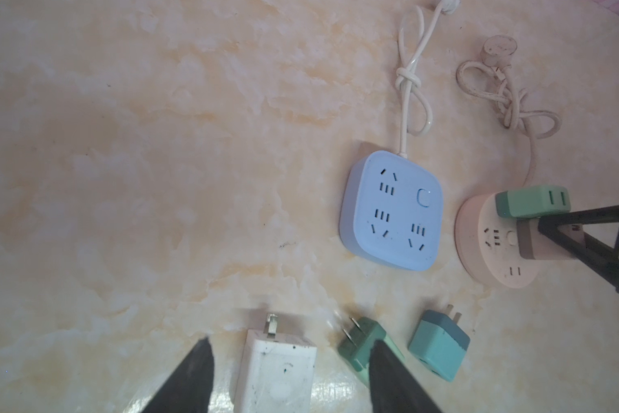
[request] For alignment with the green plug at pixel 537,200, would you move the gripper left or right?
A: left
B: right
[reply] B
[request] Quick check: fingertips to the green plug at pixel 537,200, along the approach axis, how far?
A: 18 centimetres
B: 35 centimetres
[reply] A
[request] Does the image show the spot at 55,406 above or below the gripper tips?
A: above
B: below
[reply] B
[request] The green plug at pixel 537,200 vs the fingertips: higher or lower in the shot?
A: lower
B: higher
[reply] B
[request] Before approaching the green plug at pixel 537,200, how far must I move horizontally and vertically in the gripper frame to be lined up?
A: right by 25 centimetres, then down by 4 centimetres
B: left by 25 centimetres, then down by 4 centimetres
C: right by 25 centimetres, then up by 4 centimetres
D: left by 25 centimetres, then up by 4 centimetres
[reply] A
